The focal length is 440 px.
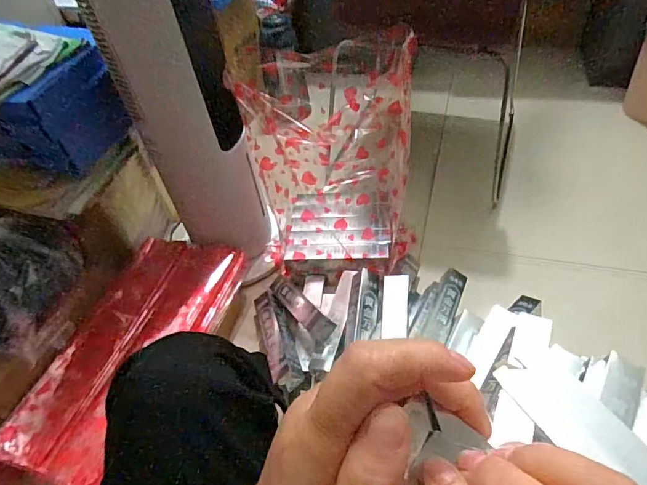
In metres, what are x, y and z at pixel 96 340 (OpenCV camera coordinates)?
(-0.427, 0.185, 0.869)

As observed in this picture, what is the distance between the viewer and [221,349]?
452mm

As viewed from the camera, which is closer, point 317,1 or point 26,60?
point 26,60

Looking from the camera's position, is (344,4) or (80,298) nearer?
(80,298)

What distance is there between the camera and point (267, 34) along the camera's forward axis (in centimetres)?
132.5

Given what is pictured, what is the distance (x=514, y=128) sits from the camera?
1.391 m

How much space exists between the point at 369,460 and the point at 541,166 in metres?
1.302

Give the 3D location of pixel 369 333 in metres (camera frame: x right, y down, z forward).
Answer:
(0.088, 0.171, 0.825)

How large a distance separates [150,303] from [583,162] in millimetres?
1181

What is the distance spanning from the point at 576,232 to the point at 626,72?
68.8 cm

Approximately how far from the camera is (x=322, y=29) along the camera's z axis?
1604mm

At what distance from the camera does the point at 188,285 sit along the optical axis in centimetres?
96.7

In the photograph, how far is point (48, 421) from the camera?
2.566 feet

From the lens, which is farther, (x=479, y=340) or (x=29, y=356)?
(x=29, y=356)

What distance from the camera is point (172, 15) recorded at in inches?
27.17

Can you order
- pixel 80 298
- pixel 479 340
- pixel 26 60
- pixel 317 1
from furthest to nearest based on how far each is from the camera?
1. pixel 317 1
2. pixel 80 298
3. pixel 26 60
4. pixel 479 340

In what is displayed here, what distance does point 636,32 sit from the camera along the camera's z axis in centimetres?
133.1

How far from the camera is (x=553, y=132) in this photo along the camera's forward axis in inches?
52.60

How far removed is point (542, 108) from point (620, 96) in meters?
0.272

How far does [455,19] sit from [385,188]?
0.832 meters

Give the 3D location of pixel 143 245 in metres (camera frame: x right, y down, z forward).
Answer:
(-0.404, 0.007, 1.030)

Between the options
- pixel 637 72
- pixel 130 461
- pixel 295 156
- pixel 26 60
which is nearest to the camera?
pixel 130 461

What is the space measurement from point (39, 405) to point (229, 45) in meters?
1.000
